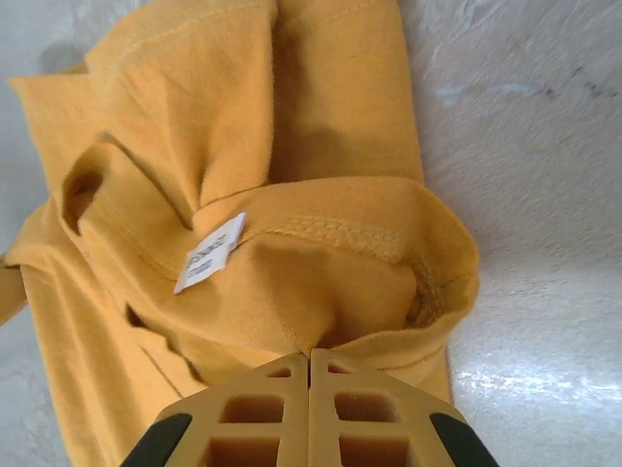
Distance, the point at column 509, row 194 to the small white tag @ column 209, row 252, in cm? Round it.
Around 9 centimeters.
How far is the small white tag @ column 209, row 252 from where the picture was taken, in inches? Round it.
Its depth is about 5 inches.
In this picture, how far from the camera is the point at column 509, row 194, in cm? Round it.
10 centimeters.
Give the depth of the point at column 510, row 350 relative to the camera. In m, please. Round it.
About 0.11 meters from the camera.
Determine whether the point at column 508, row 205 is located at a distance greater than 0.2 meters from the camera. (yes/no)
no
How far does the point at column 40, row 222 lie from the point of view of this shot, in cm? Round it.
The camera is 20 centimeters from the point at column 40, row 222.
